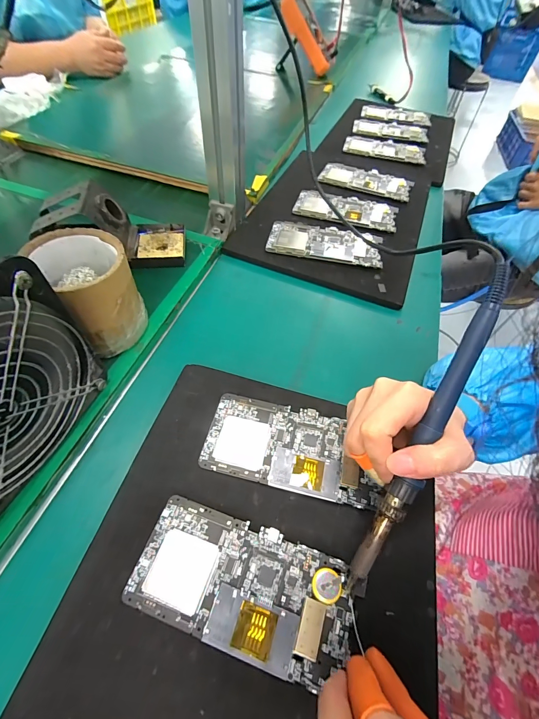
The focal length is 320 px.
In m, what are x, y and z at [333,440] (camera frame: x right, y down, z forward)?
(0.057, 0.072, 0.284)

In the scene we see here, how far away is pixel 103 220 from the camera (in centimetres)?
35.0

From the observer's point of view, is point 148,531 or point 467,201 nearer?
point 148,531

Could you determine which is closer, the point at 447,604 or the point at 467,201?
the point at 447,604

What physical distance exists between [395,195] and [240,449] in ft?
1.57

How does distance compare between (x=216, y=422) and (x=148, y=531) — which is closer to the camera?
(x=148, y=531)

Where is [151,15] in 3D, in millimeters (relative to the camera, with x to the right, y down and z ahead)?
(-609, -1781, 1659)

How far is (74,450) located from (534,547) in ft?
1.44

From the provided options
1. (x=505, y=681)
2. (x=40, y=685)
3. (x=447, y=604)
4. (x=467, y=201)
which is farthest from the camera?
(x=467, y=201)

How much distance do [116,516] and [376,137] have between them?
0.77m

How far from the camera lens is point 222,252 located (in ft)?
1.43

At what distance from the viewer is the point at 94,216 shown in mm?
342

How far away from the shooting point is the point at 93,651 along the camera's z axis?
0.658 feet

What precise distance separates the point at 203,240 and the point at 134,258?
9.5cm

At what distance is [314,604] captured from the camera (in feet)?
0.70

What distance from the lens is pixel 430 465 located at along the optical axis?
0.19 m

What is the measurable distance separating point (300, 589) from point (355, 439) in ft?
0.36

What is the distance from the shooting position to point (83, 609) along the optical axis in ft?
0.70

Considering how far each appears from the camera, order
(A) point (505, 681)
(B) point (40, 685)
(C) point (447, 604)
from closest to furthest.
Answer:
(B) point (40, 685) → (A) point (505, 681) → (C) point (447, 604)

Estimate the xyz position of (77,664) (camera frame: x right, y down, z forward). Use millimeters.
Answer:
(-118, 187, 197)

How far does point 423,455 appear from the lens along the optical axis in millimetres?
196

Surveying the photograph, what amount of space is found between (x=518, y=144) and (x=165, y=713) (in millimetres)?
2867

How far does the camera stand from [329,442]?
0.28 metres
